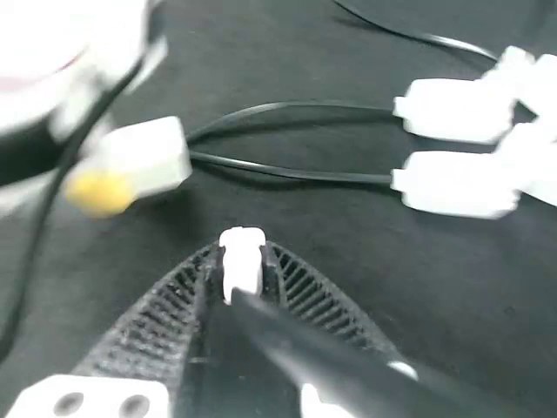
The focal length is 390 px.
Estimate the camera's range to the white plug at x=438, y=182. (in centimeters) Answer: Looks like 20.3 cm.
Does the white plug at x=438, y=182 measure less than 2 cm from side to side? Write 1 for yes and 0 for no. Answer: 0
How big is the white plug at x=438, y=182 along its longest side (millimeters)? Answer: I'd guess 66 mm.
